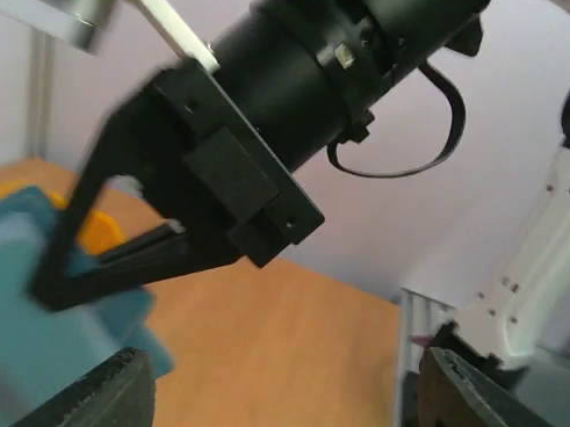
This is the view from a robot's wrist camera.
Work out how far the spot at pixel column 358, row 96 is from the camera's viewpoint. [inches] Looks like 6.1 in.
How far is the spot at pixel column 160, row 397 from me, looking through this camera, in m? Roughly 0.441 m from the viewpoint.
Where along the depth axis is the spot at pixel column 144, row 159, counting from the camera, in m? Depth: 0.143 m.
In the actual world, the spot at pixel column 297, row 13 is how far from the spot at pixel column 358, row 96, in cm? 3.4 cm or so.
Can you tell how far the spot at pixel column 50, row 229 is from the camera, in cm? It's roughly 16.5 cm from the lens.
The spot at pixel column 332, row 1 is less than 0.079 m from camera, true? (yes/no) no
